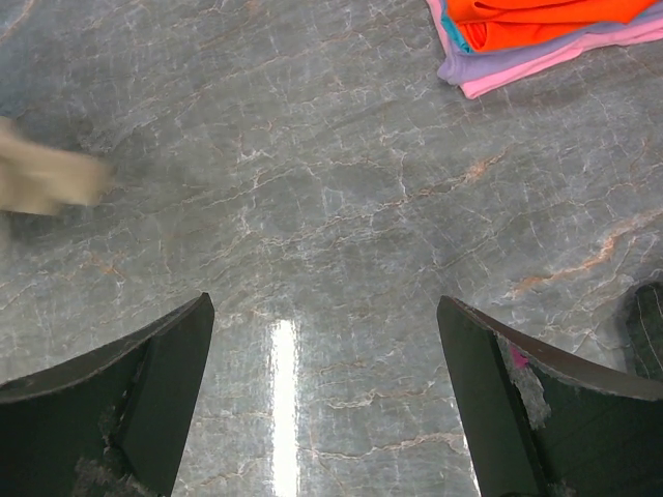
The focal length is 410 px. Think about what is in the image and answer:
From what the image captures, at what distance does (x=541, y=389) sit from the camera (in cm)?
7.8

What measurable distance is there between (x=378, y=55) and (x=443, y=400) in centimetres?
30.4

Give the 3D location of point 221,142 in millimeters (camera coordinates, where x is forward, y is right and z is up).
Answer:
(396, -106, 105)

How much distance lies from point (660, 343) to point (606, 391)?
0.259 metres

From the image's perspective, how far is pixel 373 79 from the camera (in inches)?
14.48

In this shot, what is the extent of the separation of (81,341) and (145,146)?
8.15 inches

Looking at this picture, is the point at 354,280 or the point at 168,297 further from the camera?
the point at 168,297

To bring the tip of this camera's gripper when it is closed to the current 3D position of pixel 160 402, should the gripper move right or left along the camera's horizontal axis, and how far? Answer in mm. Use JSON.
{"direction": "left", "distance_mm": 42}

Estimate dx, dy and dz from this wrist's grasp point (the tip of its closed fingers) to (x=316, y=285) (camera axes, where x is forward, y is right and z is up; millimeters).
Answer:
(203, -10, -10)

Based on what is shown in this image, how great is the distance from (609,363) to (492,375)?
0.256 m

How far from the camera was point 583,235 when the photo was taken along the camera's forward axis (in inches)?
12.11

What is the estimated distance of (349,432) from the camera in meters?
0.327

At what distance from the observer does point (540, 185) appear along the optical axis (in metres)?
0.321

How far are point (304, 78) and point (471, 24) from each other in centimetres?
15.9

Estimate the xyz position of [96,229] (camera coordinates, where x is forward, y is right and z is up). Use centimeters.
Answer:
(41.6, -24.1, 2.1)

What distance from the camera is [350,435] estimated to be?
12.86 inches

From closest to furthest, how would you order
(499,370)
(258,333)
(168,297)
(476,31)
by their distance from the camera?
(499,370)
(476,31)
(258,333)
(168,297)

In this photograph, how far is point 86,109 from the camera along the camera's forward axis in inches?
17.45

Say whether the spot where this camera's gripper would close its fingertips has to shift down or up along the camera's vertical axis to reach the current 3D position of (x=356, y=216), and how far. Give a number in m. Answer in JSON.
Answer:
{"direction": "up", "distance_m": 0.049}

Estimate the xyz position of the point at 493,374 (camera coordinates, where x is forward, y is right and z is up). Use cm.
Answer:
(10.0, 4.1, -3.1)

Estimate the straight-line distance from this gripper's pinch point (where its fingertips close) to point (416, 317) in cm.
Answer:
19.6

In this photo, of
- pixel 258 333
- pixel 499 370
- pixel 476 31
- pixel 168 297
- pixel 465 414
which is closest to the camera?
pixel 499 370

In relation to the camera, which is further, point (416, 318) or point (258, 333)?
point (258, 333)

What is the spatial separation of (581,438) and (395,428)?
0.276 metres

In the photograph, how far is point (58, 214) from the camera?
0.431m

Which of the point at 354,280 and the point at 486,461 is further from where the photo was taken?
the point at 354,280

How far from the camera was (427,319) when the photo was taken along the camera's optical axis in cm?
32.6
